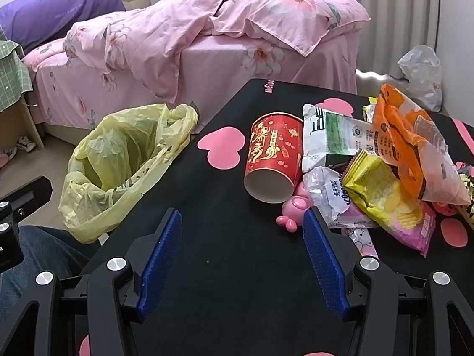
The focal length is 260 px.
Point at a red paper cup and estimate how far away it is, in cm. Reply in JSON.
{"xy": [272, 155], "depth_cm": 24.8}
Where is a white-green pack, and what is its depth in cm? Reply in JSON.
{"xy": [333, 139], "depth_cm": 25.8}
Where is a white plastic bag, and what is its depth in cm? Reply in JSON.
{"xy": [422, 75], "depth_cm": 141.3}
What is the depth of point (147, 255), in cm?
8.4
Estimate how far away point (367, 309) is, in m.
0.056
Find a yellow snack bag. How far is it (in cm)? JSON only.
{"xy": [380, 194], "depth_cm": 22.2}
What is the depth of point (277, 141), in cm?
26.2
